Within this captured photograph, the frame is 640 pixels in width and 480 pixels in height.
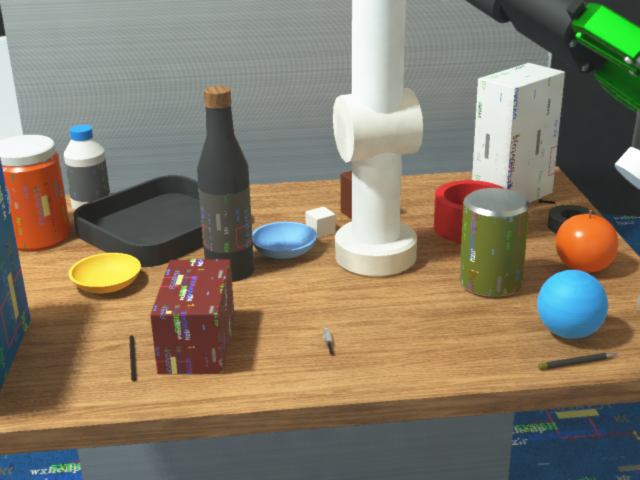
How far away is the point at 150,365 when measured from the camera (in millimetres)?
954

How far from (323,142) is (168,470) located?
713 millimetres

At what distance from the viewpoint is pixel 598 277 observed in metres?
1.103

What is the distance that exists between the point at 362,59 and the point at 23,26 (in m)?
0.598

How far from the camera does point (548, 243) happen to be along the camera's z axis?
1185 millimetres

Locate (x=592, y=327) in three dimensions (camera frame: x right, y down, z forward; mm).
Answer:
(282, 91, 953)

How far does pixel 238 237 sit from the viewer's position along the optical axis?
1.086 m

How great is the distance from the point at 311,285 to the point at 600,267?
0.344 meters

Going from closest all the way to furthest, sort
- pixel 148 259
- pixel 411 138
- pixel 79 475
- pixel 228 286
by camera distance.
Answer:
pixel 228 286 → pixel 411 138 → pixel 148 259 → pixel 79 475

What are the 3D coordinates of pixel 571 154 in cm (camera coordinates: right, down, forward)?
(91.6, -31.1, 334.8)

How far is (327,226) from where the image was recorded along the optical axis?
1.210 meters

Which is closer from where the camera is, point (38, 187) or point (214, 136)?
point (214, 136)

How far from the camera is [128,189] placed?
1.292 metres

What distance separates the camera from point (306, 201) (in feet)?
4.319

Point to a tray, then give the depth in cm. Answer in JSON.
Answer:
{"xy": [145, 220], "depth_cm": 126.2}

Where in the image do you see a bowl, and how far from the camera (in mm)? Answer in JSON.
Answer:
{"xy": [105, 272], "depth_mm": 1128}

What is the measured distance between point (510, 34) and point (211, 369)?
2.591 ft

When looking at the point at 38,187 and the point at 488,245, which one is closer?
the point at 488,245

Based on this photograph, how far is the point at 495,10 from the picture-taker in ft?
1.997
